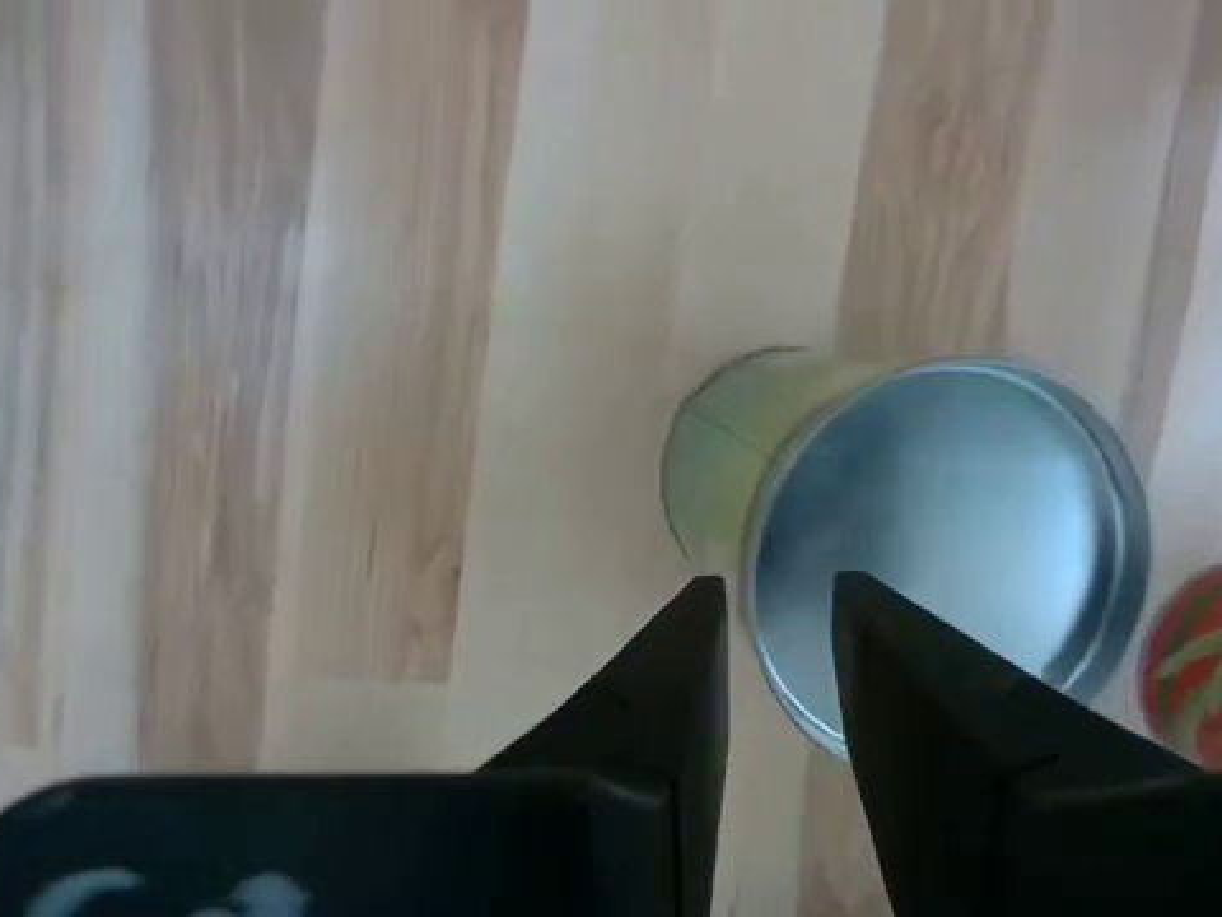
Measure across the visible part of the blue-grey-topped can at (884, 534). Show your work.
Real span: about 7.3 cm
Opposite edges: (721, 570), (1136, 479)
Span in the image = sqrt((1136 - 721)^2 + (570 - 479)^2) = 425 px
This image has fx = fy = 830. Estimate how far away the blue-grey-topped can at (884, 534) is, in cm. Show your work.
Distance = focal length * real span / span in the image = 830 * 7.3 / 425 = 14.3 cm
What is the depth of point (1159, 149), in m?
0.229
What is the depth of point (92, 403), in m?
0.183
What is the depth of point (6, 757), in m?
0.191
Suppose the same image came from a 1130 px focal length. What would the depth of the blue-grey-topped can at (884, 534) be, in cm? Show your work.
Distance = focal length * real span / span in the image = 1130 * 7.3 / 425 = 19.4 cm
